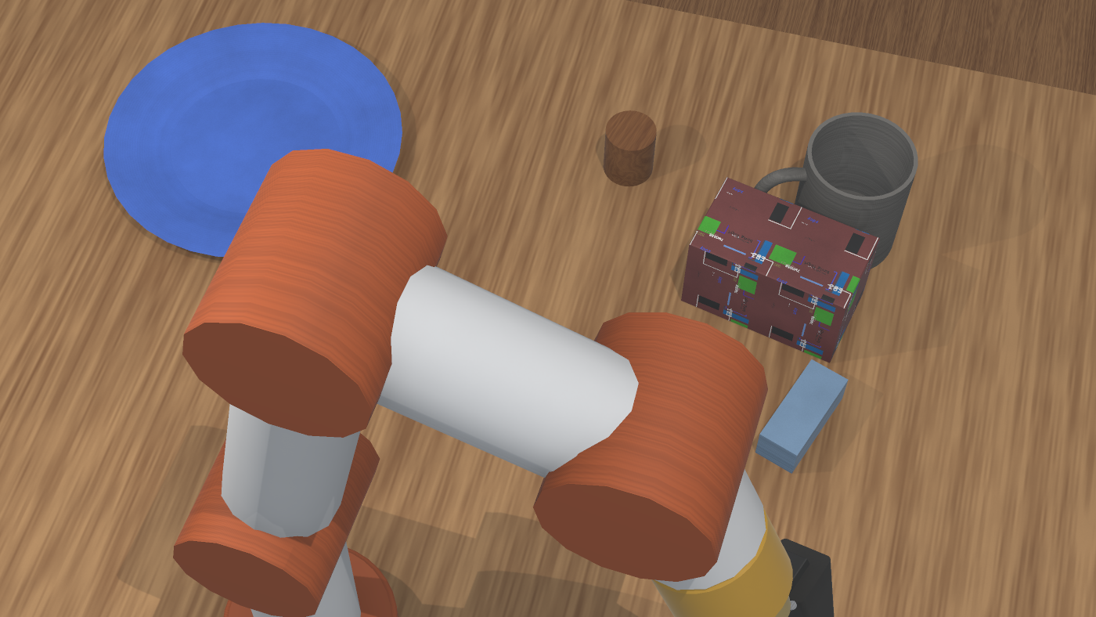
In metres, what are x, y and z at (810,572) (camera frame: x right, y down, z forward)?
(0.137, 0.138, 0.892)

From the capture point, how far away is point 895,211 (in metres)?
1.22

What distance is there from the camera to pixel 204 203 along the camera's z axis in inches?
50.80

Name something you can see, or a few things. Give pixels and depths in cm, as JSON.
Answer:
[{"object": "block", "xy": [801, 416], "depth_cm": 117.2}, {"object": "box", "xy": [777, 268], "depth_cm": 118.0}]

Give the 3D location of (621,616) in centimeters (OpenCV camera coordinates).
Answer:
(4.8, 20.2, 112.1)

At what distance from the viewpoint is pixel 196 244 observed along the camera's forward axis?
125.7 centimetres

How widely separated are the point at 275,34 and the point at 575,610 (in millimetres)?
538

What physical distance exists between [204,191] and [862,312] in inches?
19.70

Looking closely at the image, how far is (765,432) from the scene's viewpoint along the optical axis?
116.5 centimetres

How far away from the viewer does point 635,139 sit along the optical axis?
127.6 cm

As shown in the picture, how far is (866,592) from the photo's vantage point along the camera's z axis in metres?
1.13

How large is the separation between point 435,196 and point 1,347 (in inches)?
13.17

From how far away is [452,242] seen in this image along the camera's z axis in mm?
1279

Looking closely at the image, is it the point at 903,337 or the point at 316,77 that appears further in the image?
the point at 316,77

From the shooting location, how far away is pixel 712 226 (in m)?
1.20

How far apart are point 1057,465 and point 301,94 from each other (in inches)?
24.97
